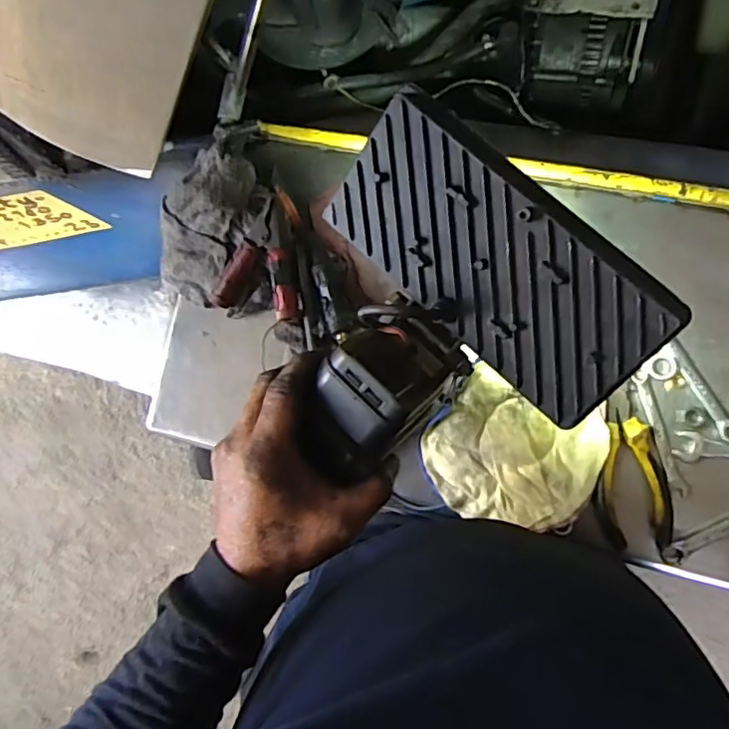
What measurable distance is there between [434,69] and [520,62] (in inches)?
4.33

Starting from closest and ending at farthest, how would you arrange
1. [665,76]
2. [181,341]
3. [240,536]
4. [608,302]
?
[608,302], [240,536], [181,341], [665,76]

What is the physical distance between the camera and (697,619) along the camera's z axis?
50.71 inches

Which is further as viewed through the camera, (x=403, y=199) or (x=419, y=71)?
(x=419, y=71)

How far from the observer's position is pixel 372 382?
0.349 m

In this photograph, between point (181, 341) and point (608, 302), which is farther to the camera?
point (181, 341)

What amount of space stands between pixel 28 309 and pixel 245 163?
1.339 metres

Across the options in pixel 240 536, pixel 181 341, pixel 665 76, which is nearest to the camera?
pixel 240 536

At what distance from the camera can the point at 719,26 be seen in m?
0.792

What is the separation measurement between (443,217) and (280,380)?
5.59 inches

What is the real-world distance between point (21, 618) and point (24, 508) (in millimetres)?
287

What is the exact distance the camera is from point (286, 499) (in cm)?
34.5

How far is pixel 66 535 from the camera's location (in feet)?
5.215

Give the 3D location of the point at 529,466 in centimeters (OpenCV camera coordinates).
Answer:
(14.4, 8.9, 50.9)

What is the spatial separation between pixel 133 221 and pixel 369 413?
0.597m

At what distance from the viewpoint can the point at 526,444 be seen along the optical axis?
1.669 feet

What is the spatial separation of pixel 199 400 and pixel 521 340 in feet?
1.193

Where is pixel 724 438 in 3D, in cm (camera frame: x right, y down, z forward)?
(30.0, 6.2, 48.4)

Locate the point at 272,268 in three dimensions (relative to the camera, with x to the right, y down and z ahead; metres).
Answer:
(-0.086, -0.090, 0.546)

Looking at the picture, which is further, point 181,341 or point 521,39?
point 521,39

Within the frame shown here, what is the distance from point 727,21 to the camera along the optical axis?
2.551 ft

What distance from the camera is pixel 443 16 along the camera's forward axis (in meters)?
0.872

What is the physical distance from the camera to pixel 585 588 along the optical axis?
337 mm
